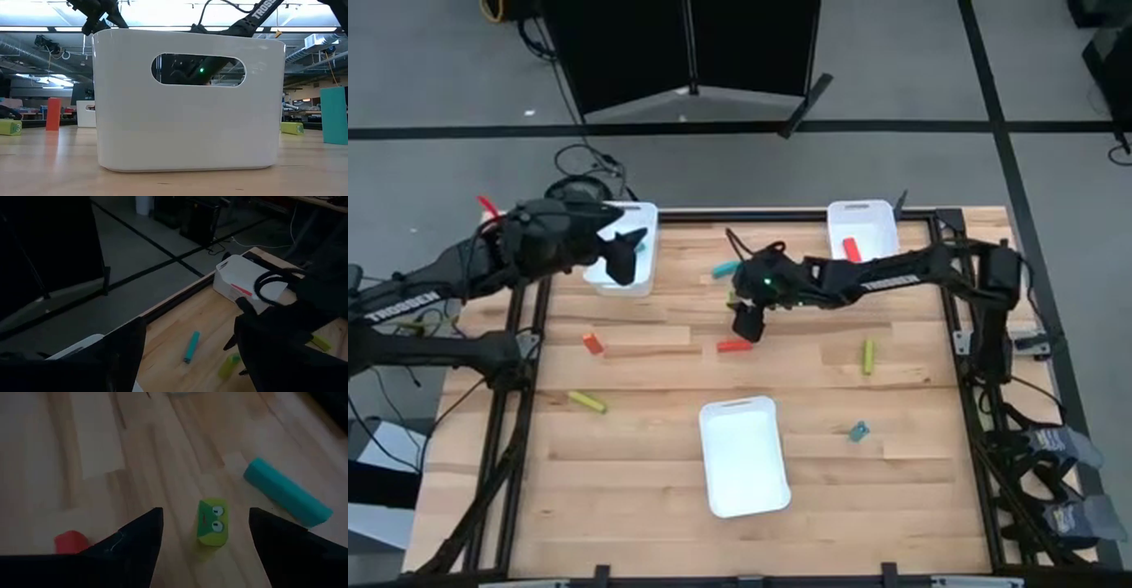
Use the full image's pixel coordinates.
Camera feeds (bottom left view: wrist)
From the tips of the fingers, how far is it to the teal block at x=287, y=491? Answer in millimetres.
90 mm.
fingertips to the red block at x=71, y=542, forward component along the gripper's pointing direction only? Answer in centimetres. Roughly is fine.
2 cm.
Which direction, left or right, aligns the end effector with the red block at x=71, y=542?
Left.
